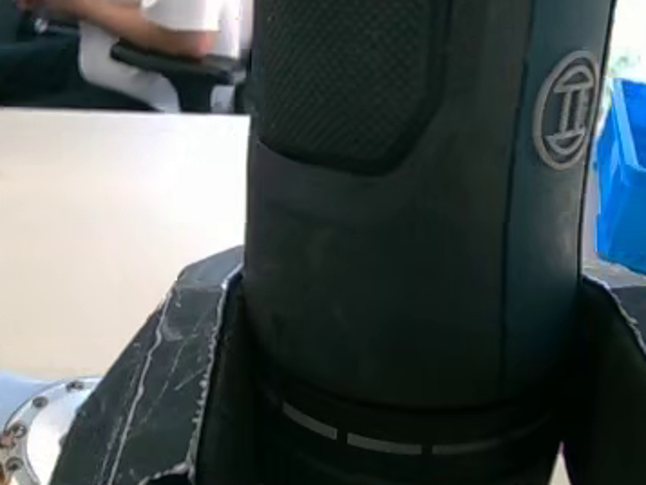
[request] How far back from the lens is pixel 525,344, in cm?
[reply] 7.0
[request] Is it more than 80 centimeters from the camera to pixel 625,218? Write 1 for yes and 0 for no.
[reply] 0
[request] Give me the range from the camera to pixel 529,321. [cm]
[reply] 7.0
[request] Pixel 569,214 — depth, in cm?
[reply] 6.9
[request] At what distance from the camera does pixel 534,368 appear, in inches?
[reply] 2.8
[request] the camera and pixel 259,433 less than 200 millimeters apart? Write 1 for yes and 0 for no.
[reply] 1
